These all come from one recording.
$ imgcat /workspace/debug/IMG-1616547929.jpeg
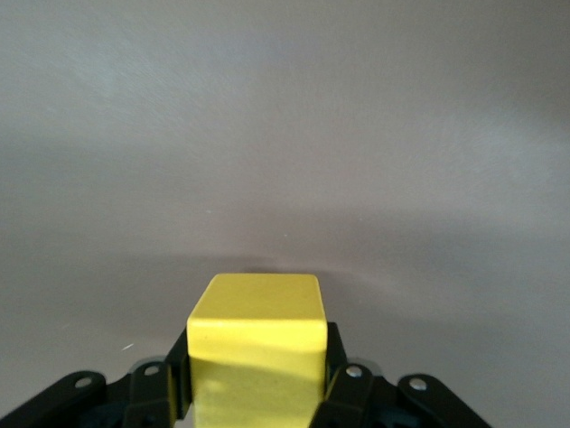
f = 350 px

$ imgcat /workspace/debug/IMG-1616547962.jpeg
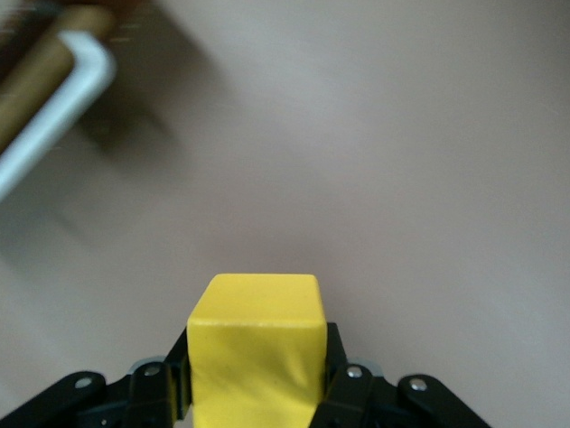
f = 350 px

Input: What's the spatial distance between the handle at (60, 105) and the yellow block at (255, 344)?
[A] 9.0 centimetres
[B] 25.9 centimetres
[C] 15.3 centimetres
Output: B
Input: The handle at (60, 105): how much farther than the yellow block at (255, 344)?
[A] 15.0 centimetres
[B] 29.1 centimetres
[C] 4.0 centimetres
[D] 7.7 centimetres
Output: A
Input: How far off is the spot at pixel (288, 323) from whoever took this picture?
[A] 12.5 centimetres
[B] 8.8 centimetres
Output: A
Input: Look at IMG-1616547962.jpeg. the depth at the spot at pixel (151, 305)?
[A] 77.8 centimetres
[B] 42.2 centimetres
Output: B
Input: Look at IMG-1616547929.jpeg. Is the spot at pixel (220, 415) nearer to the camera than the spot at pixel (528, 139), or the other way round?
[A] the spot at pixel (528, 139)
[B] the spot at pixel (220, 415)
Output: B
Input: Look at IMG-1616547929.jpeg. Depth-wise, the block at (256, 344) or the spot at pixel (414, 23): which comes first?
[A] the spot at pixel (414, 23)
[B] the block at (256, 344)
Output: B
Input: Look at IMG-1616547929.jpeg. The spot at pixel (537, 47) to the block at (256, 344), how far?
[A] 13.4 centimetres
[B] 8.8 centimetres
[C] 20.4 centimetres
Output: C
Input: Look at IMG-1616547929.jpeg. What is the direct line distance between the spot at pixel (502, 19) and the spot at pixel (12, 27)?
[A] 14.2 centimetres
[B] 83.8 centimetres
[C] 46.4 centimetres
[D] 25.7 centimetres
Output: D
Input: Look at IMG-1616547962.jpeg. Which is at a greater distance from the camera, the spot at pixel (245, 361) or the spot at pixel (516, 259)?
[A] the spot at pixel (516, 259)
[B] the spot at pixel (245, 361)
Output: A
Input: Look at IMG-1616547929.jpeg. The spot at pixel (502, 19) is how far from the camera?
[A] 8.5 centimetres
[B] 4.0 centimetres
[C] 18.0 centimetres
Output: C
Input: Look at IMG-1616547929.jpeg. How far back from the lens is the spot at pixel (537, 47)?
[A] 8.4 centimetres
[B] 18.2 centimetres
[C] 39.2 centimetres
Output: B
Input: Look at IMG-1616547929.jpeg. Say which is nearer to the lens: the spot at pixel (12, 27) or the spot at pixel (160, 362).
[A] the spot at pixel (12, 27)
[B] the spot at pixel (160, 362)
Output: B
